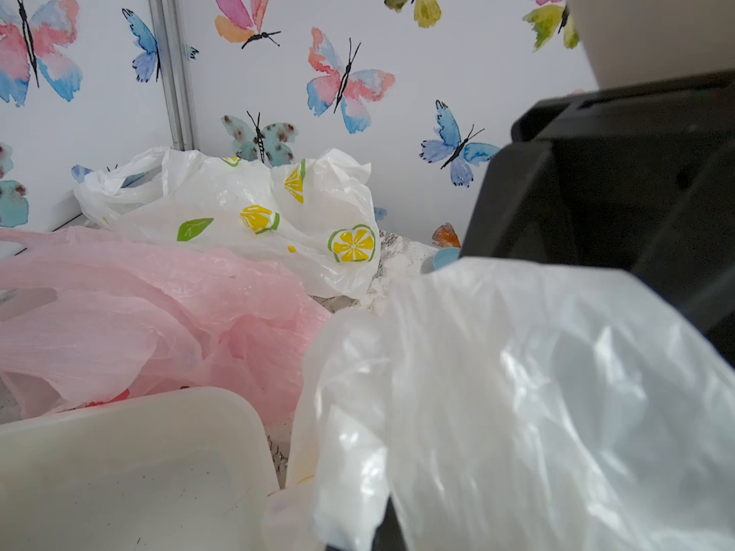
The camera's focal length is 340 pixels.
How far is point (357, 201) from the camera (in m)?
0.452
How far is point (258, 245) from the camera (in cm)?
43.5
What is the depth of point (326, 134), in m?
0.637
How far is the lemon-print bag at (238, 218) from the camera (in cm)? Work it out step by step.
Real span ≈ 37.8 cm
Opposite edges: (84, 212), (376, 225)
Span in the image = √((376 − 84)² + (225 − 212)²) = 292 px
Depth = focal length × real span ÷ span in the image = 340 × 37.8 ÷ 292 = 44.0 cm
